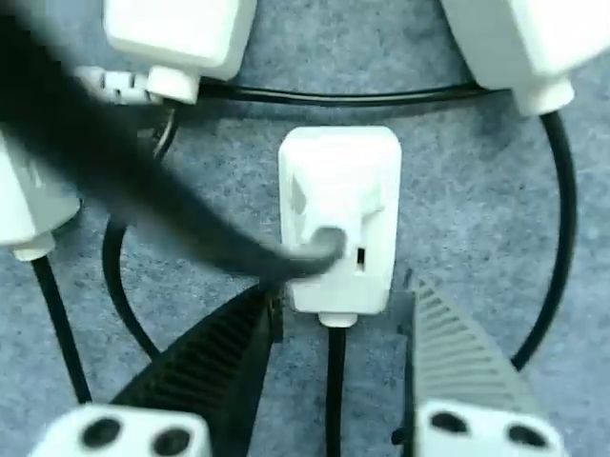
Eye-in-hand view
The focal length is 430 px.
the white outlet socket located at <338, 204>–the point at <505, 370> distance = 47 millimeters
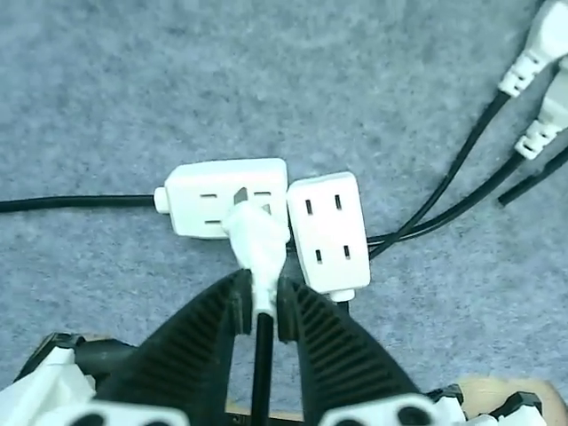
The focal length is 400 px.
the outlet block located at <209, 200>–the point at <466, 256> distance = 130 millimeters
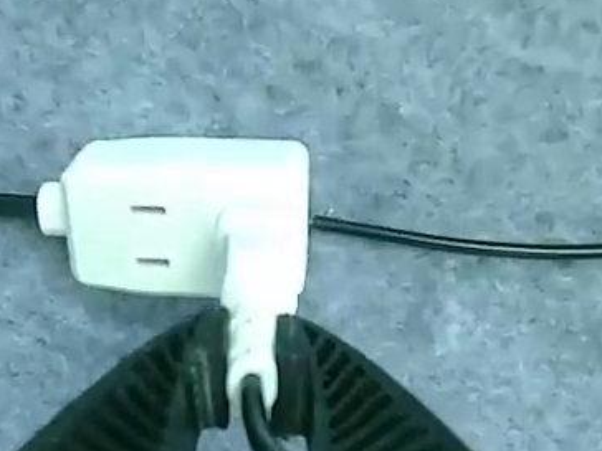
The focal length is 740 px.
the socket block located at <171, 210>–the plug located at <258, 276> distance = 25 millimeters
